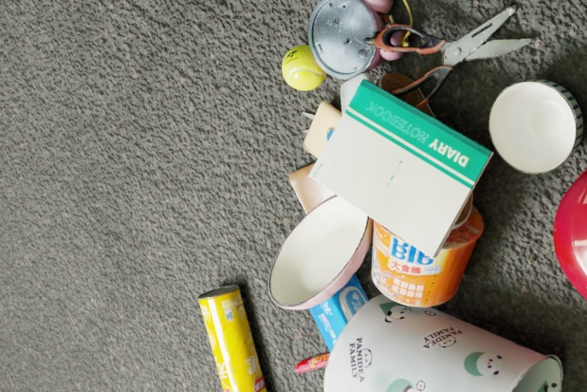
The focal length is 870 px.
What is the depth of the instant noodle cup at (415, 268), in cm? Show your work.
Edge pixels: (372, 229), (484, 229)
Actual span ≈ 15.0 cm
Span in the image = 484 − 372 = 112 px
Depth = focal length × actual span / span in the image = 870 × 15.0 / 112 = 116.5 cm
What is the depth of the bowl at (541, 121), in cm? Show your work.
Edge pixels: (489, 126), (583, 126)
Actual span ≈ 11.7 cm
Span in the image = 583 − 489 = 94 px
Depth = focal length × actual span / span in the image = 870 × 11.7 / 94 = 108.3 cm
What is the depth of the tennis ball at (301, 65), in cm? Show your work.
Edge pixels: (289, 50), (313, 90)
Actual span ≈ 6.7 cm
Span in the image = √((313 − 289)² + (90 − 50)²) = 47 px
Depth = focal length × actual span / span in the image = 870 × 6.7 / 47 = 124.0 cm
